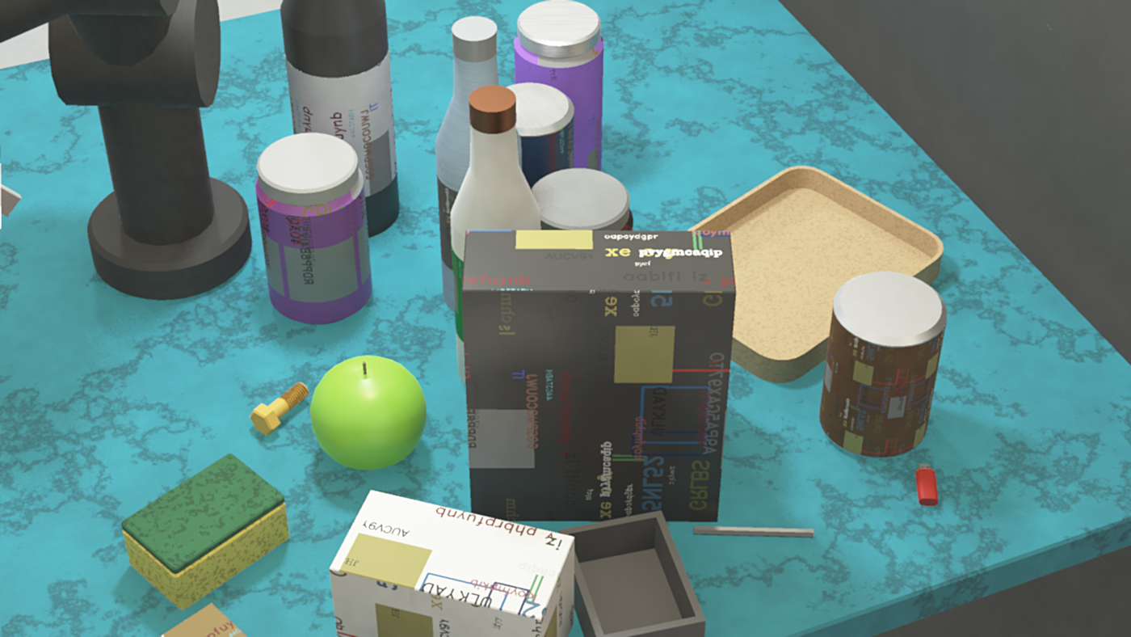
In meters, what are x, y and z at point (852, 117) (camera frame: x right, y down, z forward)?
(0.241, -0.168, 1.580)

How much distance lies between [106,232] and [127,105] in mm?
131

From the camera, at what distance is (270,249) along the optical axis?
1.342 meters

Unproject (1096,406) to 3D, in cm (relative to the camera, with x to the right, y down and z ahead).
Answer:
(37.1, 6.1, 131.7)

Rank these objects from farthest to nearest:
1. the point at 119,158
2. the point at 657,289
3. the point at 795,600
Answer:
the point at 119,158
the point at 795,600
the point at 657,289

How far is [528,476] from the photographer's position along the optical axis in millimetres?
1205

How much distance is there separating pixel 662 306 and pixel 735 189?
413 millimetres

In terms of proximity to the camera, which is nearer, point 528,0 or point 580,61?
point 580,61

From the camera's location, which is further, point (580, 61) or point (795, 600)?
point (580, 61)

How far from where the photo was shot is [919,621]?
189.4 cm

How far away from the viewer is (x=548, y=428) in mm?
1176

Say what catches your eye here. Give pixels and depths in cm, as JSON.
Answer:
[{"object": "tray", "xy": [807, 263], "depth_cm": 142.9}, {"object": "jar", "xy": [313, 228], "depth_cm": 131.4}]

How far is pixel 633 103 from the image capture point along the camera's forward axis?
5.233 feet

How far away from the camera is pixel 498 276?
1.113 metres

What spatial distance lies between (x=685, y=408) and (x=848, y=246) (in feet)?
1.097

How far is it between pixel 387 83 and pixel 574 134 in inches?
6.19

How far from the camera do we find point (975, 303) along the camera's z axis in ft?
4.593

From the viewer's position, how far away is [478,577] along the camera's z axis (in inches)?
42.97
